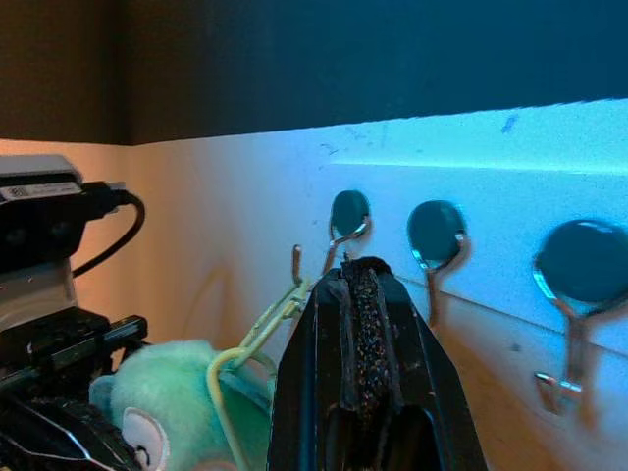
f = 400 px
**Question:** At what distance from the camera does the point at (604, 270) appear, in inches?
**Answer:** 3.6 in or so.

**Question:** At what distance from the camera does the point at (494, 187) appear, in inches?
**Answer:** I'd say 4.4 in.

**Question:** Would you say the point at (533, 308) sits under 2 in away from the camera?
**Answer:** No.

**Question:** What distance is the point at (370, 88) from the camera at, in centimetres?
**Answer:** Close to 15.1 cm.

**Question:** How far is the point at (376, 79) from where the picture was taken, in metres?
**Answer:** That's 0.149 m.

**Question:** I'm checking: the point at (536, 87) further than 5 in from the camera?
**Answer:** No.

